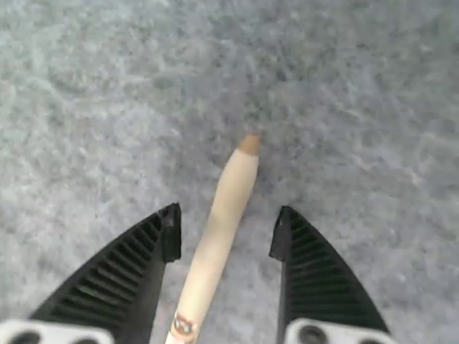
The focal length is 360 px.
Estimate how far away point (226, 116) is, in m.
0.12
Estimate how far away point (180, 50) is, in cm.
11.9
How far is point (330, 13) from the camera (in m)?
0.11
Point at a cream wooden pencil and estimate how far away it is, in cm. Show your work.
Pixel: (233, 175)
Endpoints: (201, 239), (230, 248)
Size in the image = sqrt((230 - 201)^2 + (248 - 239)^2) = 30 px
Physical size: about 1.1 cm
Distance = focal length * physical size / size in the image = 360 * 1.1 / 30 = 13.2 cm
